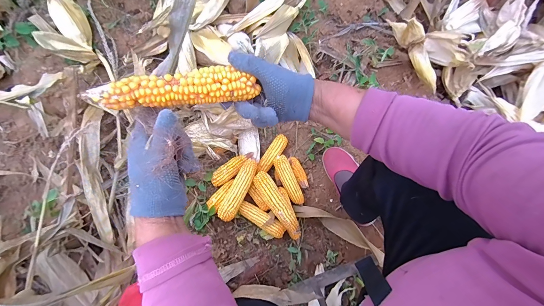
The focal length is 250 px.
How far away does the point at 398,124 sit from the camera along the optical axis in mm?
319

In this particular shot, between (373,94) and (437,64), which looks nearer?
(373,94)

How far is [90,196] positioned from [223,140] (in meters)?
0.348

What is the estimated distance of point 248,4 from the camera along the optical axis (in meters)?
0.847

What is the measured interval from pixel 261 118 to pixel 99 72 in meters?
0.717

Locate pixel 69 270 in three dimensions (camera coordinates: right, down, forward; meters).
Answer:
(-0.469, 0.272, 0.587)

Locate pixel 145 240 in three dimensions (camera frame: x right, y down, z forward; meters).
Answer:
(-0.128, 0.089, 0.257)

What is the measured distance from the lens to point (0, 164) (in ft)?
2.689

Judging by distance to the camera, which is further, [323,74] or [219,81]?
[323,74]

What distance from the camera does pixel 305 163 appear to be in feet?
2.704

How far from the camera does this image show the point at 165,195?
0.268 meters

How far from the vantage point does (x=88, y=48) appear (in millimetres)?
790

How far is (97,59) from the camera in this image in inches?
31.83

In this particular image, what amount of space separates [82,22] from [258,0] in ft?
1.823

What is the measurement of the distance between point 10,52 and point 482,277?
1.268 m

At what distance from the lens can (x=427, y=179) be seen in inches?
13.01

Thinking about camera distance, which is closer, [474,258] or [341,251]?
[474,258]

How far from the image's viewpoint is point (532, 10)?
0.739m

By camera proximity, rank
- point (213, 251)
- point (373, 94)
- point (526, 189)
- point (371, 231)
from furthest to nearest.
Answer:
point (371, 231)
point (213, 251)
point (373, 94)
point (526, 189)

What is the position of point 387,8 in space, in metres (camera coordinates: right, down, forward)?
(0.411, -0.512, 0.900)

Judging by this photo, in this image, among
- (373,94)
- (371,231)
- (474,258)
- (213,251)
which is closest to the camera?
(474,258)

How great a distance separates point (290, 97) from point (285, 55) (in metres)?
0.530

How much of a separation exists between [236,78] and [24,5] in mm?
1058
